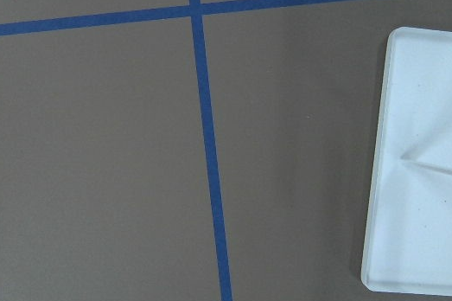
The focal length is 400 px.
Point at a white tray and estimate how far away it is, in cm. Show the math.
Location: (421, 173)
Edge pixels: (410, 28), (410, 292)
Size in the image = 292 − 28 = 264 px
True size ≈ 24.5 cm
Distance = focal length × true size ÷ size in the image = 400 × 24.5 ÷ 264 = 37.1 cm
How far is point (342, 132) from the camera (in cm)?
36.8
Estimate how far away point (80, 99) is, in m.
0.357
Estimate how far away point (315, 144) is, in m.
0.368
